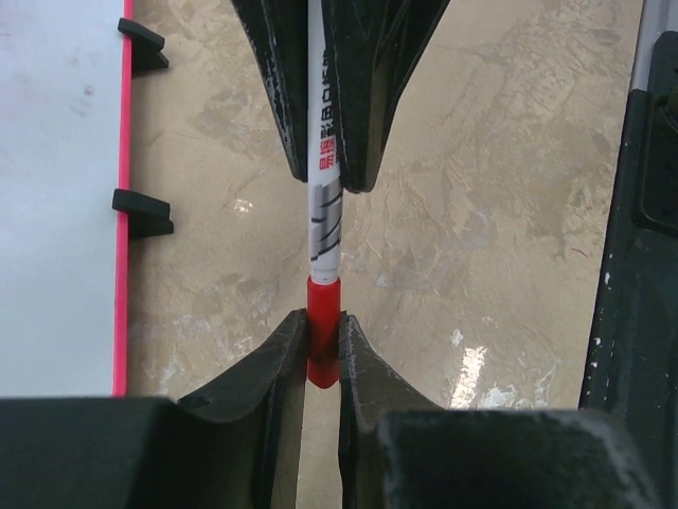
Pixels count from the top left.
[request] For this image, determine the depth of the spot at pixel (x=220, y=39). In mm, please.
[reply] Roughly 342 millimetres.
[request] how far away is the spot at pixel (x=21, y=230) from the red cap @ (x=321, y=345)
In mm, please.
[reply] approx 170 millimetres
[request] Need depth of the red cap @ (x=321, y=345) from the camera. In mm, please.
[reply] I'd estimate 138 millimetres.
[request] Who's farther from the camera here, the white marker @ (x=324, y=212) or the spot at pixel (x=40, y=229)?
[reply] It's the spot at pixel (x=40, y=229).
[request] Quick one: depth of the spot at pixel (x=315, y=215)? In mm, please.
[reply] I'd estimate 120 millimetres.
[request] How much distance lies between the white marker @ (x=324, y=212) and the spot at pixel (x=315, y=215), point to point? In mm, please.
[reply] That's roughly 3 millimetres.
[request] Could you tell me how far apart the spot at pixel (x=220, y=39) and the spot at pixel (x=583, y=387) really are? In mm, please.
[reply] About 364 millimetres, straight-line.
